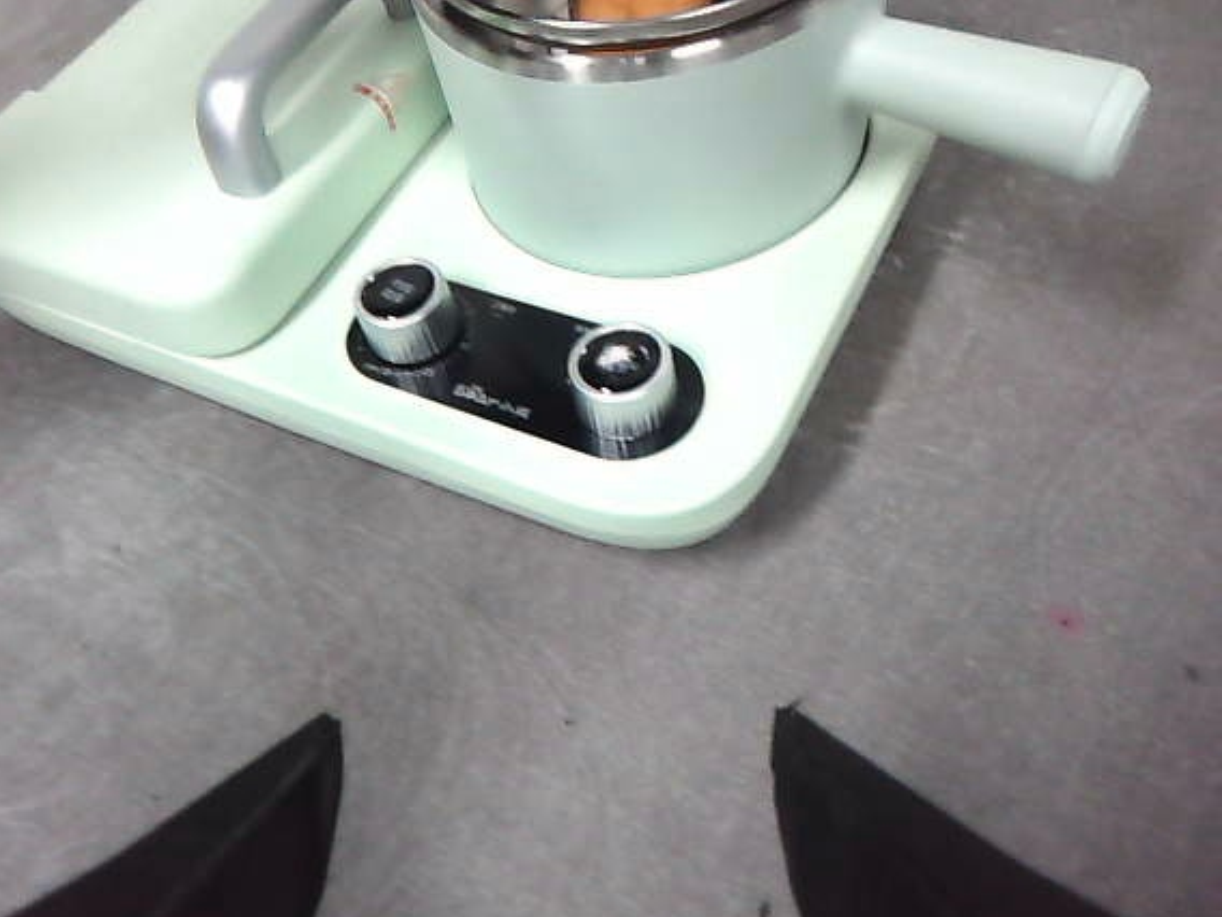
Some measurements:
Question: wondering how long the pot handle is
Reply in plain English.
Answer: It's about 8.3 cm long.

